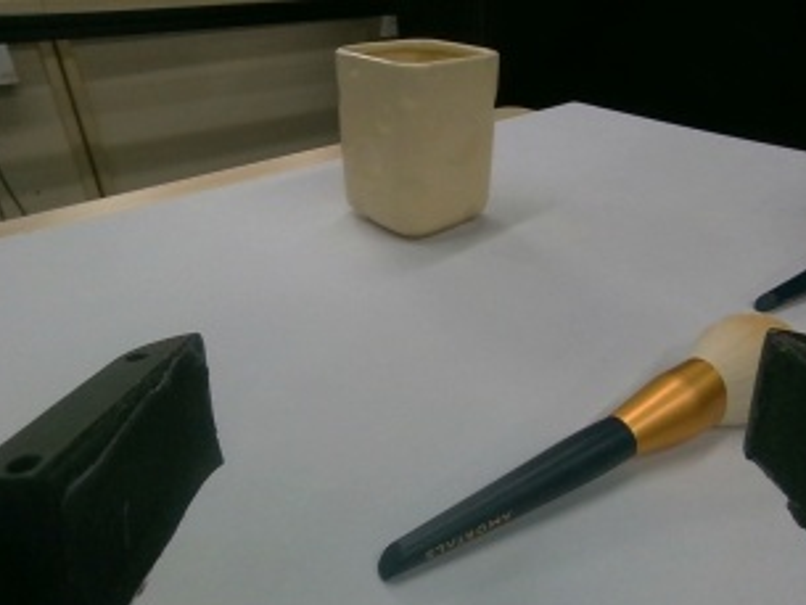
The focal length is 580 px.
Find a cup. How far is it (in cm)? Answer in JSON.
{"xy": [416, 85], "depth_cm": 32.0}
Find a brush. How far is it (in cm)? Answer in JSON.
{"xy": [696, 397], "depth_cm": 21.5}
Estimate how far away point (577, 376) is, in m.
0.261
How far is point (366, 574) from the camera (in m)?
0.179
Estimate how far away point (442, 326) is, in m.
0.294
